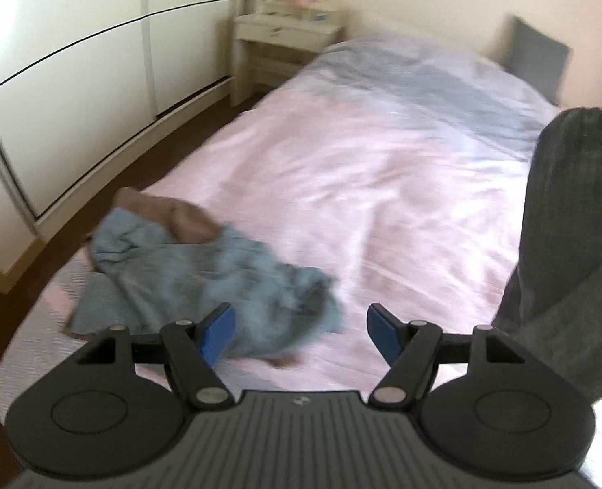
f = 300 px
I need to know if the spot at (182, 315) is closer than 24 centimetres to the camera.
No.
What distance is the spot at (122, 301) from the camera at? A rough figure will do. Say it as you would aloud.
Thirty-eight centimetres.
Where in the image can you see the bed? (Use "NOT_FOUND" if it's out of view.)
(388, 171)
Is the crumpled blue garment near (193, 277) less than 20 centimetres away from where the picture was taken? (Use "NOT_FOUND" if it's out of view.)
No.
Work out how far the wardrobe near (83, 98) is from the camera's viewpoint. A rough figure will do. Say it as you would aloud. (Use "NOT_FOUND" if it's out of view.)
Ninety-six centimetres.
